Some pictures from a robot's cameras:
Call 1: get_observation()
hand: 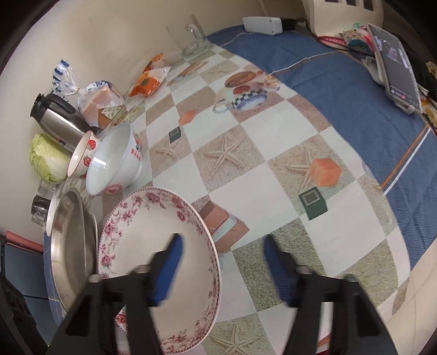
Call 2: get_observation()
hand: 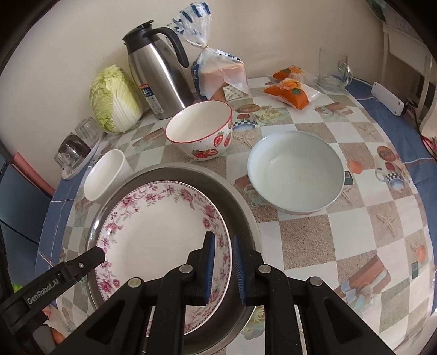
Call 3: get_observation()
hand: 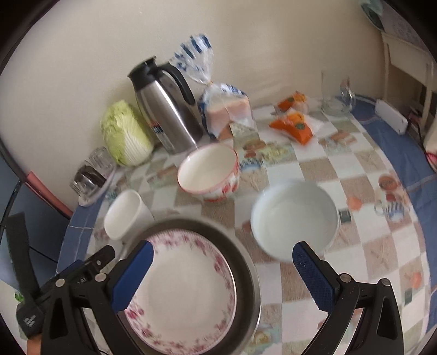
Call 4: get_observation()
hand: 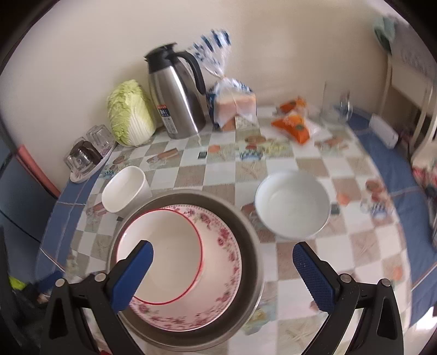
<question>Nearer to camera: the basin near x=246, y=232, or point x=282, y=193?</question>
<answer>The basin near x=246, y=232.</answer>
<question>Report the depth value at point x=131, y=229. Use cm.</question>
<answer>Approximately 19.0 cm.</answer>
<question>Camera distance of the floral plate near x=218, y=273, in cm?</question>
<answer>Approximately 20.4 cm.</answer>
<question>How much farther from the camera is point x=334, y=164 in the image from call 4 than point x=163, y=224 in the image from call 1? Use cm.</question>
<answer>13.4 cm.</answer>
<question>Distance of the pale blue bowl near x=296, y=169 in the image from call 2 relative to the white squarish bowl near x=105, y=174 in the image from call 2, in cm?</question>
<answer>Approximately 36.0 cm.</answer>
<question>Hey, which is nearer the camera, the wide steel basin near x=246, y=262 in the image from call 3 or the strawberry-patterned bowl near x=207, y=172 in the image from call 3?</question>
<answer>The wide steel basin.</answer>
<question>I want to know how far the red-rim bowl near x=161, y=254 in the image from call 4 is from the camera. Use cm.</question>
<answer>Approximately 22.4 cm.</answer>
